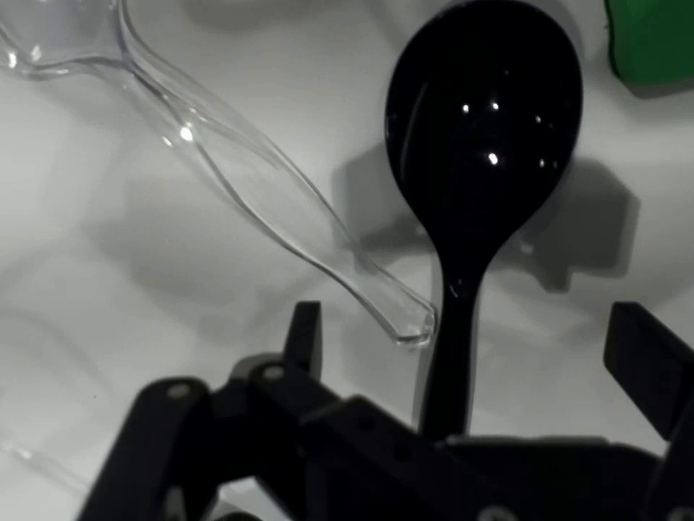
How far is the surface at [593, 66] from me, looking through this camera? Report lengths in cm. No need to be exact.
Maybe 17 cm.
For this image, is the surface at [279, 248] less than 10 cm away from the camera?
No.
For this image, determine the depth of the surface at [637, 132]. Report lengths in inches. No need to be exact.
Approximately 7 in.
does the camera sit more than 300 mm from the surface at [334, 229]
No.
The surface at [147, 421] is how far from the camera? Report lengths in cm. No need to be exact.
It's 10 cm away.
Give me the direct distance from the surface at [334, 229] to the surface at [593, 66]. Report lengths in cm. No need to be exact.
Close to 10 cm.
